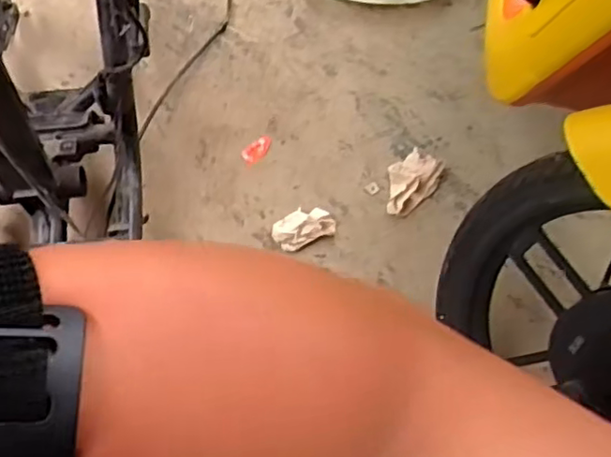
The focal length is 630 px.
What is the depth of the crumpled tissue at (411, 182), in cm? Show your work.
Edges: (386, 211), (443, 163)
Actual span ≈ 10.3 cm
Span in pixels = √((443 - 386)² + (211 - 163)²) = 75 px
Distance from the camera = focal length × actual span / span in pixels = 630 × 10.3 / 75 = 86.5 cm
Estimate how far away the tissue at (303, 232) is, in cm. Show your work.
Edges: (273, 240), (331, 215)
Actual span ≈ 8.4 cm
Span in pixels = √((331 - 273)² + (240 - 215)²) = 63 px
Distance from the camera = focal length × actual span / span in pixels = 630 × 8.4 / 63 = 84.0 cm
